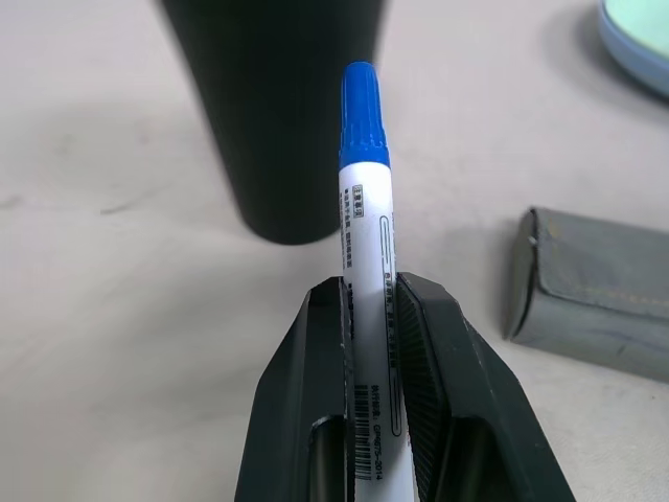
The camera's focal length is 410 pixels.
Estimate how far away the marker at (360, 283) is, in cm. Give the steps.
Physical size ≈ 1.2 cm
Edge pixels: (341, 285), (395, 281)
Size in the image = √((395 - 341)² + (285 - 281)²) = 54 px
Distance from the camera = focal length × physical size / size in the image = 410 × 1.2 / 54 = 9.1 cm
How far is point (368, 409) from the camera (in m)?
0.084
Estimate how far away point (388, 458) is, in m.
0.082
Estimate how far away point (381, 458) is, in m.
0.082
